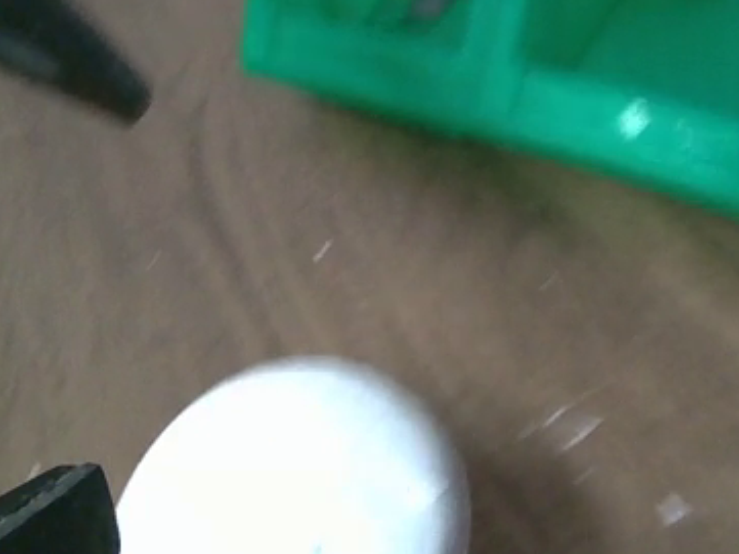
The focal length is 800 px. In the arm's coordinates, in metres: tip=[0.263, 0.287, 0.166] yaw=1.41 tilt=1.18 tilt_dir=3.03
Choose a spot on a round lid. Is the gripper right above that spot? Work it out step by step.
Round lid: pixel (289, 516)
Going straight down, the gripper lands: below the picture
Offset right in the picture ≈ -0.054 m
Offset up in the picture ≈ 0.035 m
Picture right, in the arm's axes = (cos(yaw), sin(yaw)) = (cos(1.41), sin(1.41)) = (0.160, 0.987)
Picture up, in the arm's axes = (-sin(yaw), cos(yaw)) = (-0.987, 0.160)
Move = offset right × picture right + offset up × picture up = -0.054 × (0.160, 0.987) + 0.035 × (-0.987, 0.160) = (-0.043, -0.048) m
Goal = tip + move = (0.263, 0.287) + (-0.043, -0.048) = (0.220, 0.239) m
Length of the move = √((-0.043)² + (-0.048)²) = 0.064 m
Lined up (within 0.02 m)? 0.064 ≥ 0.02, so no
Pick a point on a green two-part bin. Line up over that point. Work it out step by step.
Green two-part bin: pixel (580, 56)
Going straight down, the gripper lands: below the picture
Offset right in the picture ≈ 0.032 m
Offset up in the picture ≈ 0.268 m
Picture right, in the arm's axes = (cos(yaw), sin(yaw)) = (cos(1.41), sin(1.41)) = (0.160, 0.987)
Picture up, in the arm's axes = (-sin(yaw), cos(yaw)) = (-0.987, 0.160)
Move = offset right × picture right + offset up × picture up = 0.032 × (0.160, 0.987) + 0.268 × (-0.987, 0.160) = (-0.259, 0.074) m
Goal = tip + move = (0.263, 0.287) + (-0.259, 0.074) = (0.004, 0.361) m
Length of the move = √((-0.259)² + 0.074²) = 0.269 m
Lined up already (within 0.02 m)? 0.269 ≥ 0.02, so no
